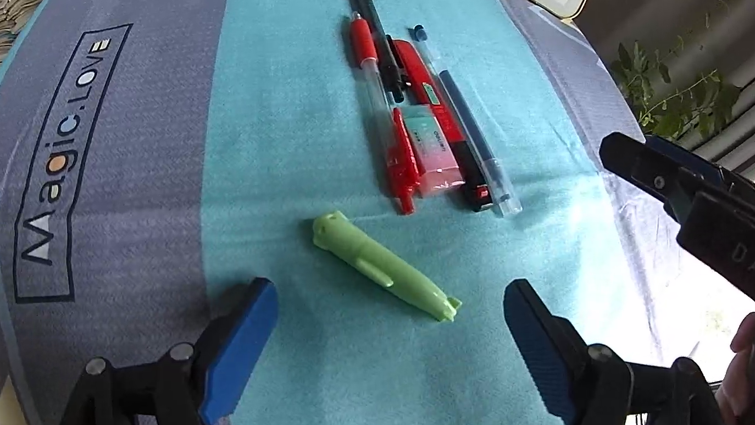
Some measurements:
How long is the green highlighter at its longest point? Reply in plain English.
I make the green highlighter about 67 mm.
To pick up the green highlighter, how wide is it across? Reply in plain English.
Somewhere near 13 mm.
Where along the depth axis is the green highlighter, counting from the camera? Reply in plain English.
About 124 mm.
